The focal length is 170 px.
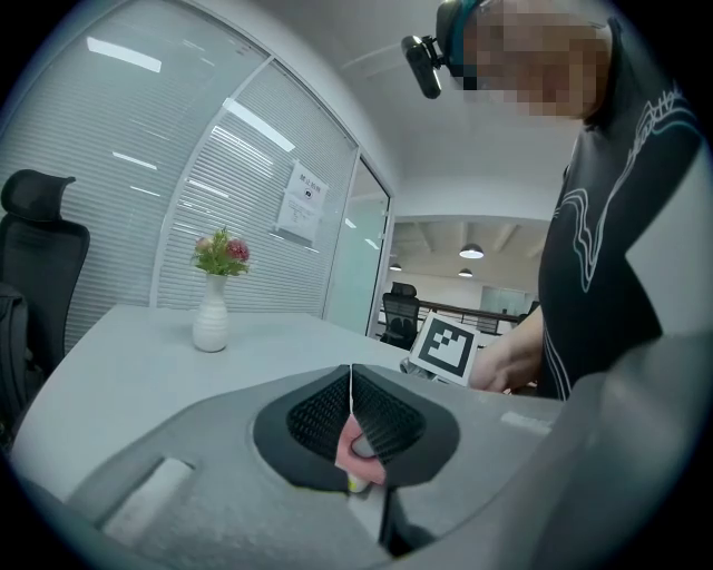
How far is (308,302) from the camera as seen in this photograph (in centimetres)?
125.4

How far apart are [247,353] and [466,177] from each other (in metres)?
3.045

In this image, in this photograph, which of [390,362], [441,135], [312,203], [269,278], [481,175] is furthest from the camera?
[441,135]

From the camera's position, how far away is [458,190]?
6.650 ft

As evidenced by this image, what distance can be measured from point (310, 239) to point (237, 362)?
38.78 inches

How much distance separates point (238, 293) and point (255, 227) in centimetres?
37.3

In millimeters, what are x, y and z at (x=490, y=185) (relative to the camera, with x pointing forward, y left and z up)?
(1778, -1881, 1371)

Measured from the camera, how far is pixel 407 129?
85.06 inches

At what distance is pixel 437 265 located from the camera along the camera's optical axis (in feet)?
14.600

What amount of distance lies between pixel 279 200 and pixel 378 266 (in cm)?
169.1

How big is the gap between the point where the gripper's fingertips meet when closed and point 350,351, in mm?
539

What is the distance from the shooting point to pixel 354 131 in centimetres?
142.1

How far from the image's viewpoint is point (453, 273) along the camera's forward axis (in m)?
4.212

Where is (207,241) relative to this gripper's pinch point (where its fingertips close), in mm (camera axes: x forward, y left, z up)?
(209, 361, 154)

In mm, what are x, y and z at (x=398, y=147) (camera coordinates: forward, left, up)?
(2350, -716, 2305)

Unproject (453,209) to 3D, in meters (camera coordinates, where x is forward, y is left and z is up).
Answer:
(2.038, -1.362, 1.023)

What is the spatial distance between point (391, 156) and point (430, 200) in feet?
2.971

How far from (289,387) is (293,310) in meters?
1.147

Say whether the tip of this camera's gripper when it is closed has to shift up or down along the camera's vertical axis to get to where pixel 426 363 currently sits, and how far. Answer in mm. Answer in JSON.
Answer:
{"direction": "down", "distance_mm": 29}

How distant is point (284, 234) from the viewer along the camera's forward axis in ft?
3.281

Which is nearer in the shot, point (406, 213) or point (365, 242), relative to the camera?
point (365, 242)

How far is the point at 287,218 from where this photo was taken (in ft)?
3.268

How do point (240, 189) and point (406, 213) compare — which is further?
point (406, 213)

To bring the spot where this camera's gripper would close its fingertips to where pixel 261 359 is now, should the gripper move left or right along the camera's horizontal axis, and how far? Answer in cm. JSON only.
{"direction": "left", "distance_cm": 26.8}

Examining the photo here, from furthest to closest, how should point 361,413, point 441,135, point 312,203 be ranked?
1. point 441,135
2. point 312,203
3. point 361,413

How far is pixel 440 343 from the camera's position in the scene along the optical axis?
163 millimetres

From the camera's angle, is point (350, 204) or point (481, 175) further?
point (481, 175)
